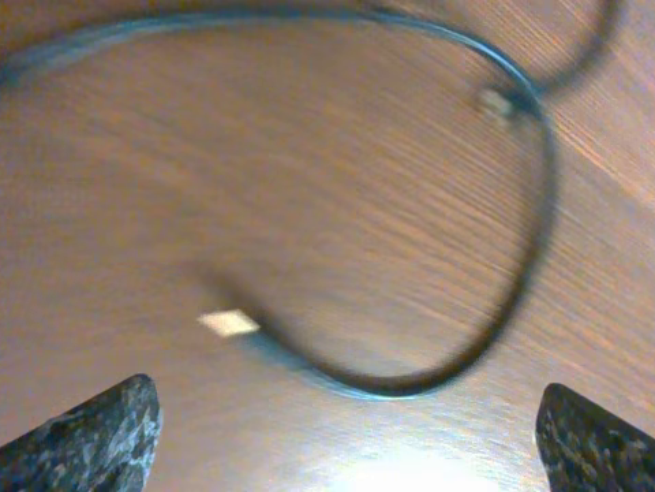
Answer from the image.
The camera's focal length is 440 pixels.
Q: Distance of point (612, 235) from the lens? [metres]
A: 0.23 metres
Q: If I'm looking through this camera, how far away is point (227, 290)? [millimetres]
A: 184 millimetres
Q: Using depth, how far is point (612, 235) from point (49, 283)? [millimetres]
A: 267 millimetres
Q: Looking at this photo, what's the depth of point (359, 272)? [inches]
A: 8 inches
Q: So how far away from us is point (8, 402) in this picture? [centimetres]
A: 17 centimetres
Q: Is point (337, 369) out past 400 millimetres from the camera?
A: no
